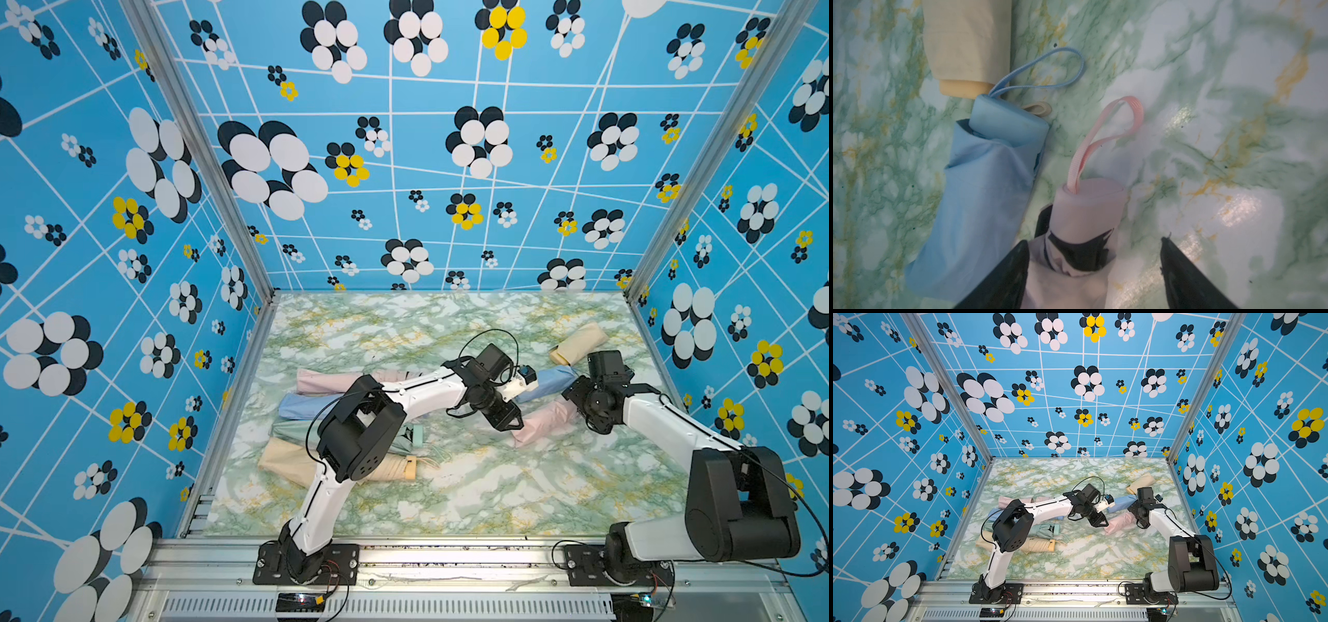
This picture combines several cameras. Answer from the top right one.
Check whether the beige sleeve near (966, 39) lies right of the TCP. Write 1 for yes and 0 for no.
0
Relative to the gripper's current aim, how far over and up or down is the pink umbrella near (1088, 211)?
Left 1 mm, up 23 mm
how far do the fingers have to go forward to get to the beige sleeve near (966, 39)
Approximately 79 mm
